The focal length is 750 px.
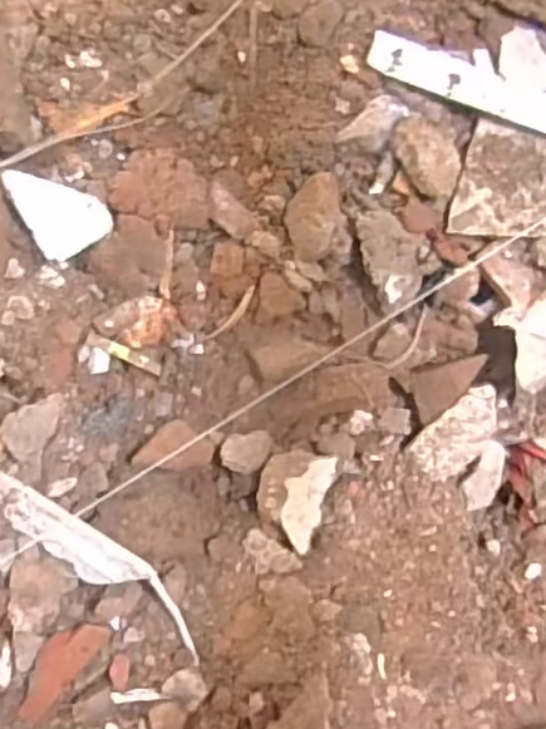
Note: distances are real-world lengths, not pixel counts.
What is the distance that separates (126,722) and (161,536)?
119 mm

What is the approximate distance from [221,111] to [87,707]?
0.40 metres

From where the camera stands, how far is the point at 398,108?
1.627 ft

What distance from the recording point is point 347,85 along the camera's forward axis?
1.639ft

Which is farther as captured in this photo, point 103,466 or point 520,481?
point 520,481

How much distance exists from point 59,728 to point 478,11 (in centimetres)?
54.6

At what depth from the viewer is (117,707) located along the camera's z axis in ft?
1.59

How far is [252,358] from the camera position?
1.644 feet

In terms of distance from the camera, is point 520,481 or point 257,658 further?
point 520,481

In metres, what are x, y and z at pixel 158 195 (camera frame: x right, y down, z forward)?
(-0.073, -0.109, 0.480)

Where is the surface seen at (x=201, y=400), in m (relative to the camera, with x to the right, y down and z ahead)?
(-0.047, 0.024, 0.501)

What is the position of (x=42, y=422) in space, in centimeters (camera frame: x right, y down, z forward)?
(-13.6, 3.4, 44.8)

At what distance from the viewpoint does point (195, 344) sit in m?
0.50

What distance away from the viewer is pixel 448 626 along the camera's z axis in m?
0.50

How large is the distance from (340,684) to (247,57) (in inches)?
16.44

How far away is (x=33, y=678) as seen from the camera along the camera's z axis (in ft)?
1.59

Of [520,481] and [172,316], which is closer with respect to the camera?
[172,316]

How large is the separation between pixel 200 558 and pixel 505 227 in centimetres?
29.8

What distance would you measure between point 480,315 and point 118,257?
0.24m

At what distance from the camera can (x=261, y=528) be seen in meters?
0.50

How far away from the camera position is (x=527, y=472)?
533mm
